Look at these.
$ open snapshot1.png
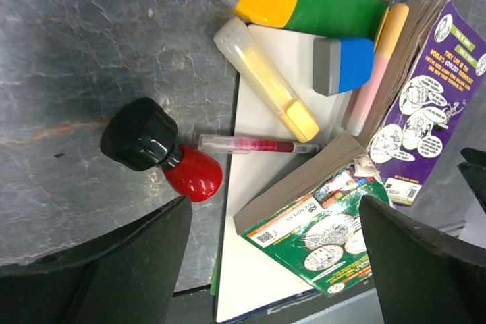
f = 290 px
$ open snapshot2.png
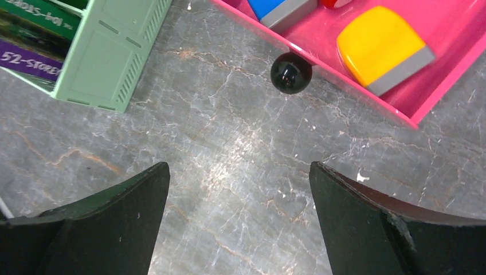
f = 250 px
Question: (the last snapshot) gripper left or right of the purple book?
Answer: Right

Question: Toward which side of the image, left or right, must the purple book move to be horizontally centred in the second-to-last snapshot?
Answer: Left

